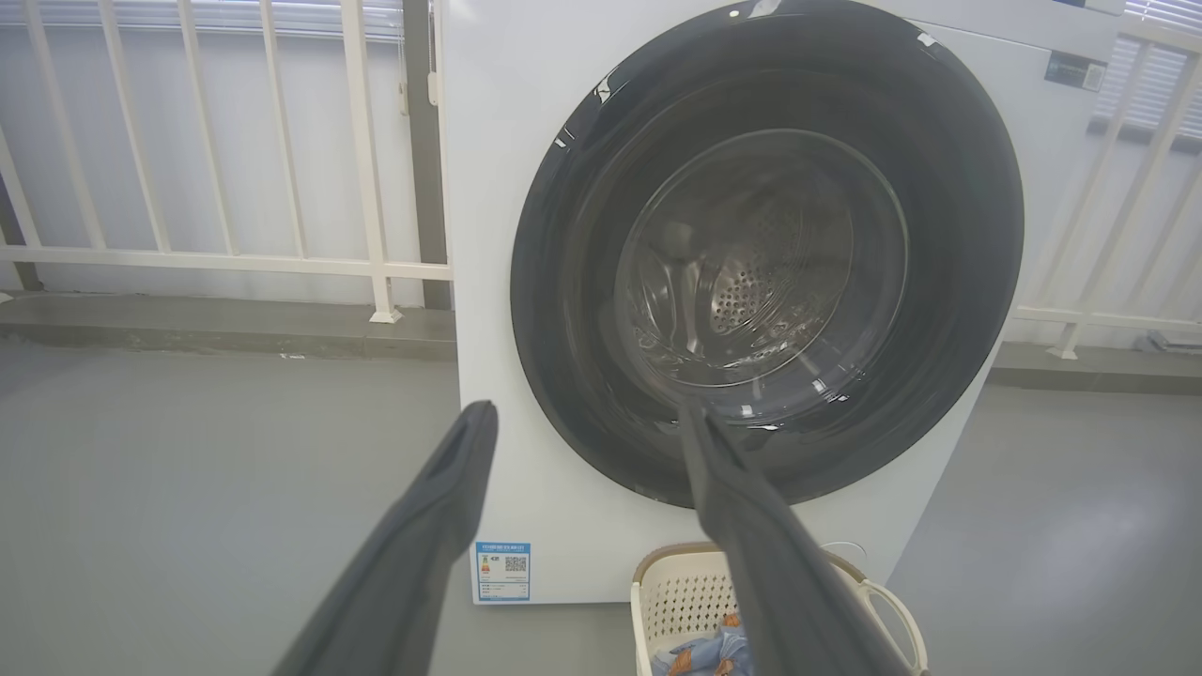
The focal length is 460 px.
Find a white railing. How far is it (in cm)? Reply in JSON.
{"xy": [216, 262], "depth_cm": 126.3}
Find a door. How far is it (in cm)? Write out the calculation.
Pixel: (958, 235)
Opposite edges: (513, 253), (1021, 253)
Size in pixels = 1021 - 513 = 508 px
Real size: about 47.4 cm
Distance from the camera = focal length * real size / size in pixels = 460 * 47.4 / 508 = 42.9 cm
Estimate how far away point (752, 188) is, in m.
0.437
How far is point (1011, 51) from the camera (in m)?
0.389
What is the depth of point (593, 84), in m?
0.377
